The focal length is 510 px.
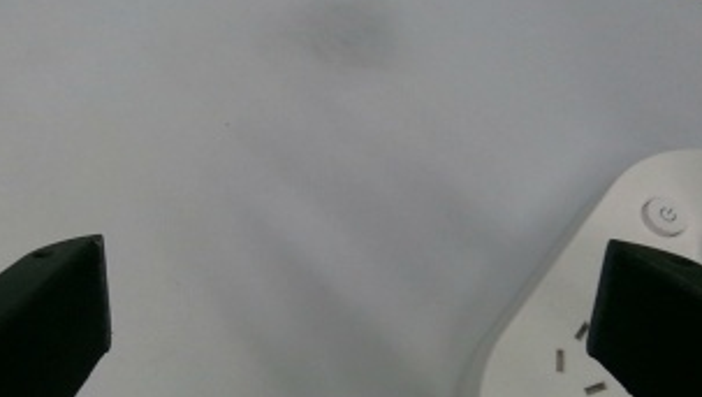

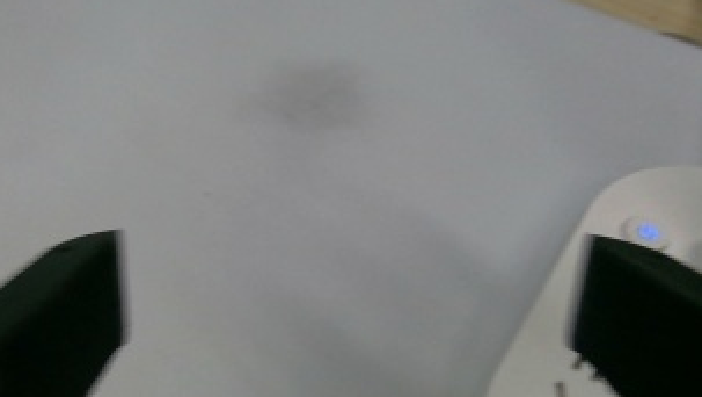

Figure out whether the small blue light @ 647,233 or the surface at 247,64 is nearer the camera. small blue light @ 647,233
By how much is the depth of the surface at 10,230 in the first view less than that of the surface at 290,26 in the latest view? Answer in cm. 10.7
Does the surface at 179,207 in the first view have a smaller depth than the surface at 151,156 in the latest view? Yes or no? Yes
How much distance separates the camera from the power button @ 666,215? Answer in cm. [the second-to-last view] 20.9
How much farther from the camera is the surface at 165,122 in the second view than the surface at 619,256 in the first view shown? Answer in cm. 19.1
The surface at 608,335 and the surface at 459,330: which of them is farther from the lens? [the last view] surface at 459,330
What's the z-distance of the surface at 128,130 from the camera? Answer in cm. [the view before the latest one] 24.5
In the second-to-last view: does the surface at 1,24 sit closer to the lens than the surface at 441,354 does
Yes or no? No
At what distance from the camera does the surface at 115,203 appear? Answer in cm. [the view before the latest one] 22.7
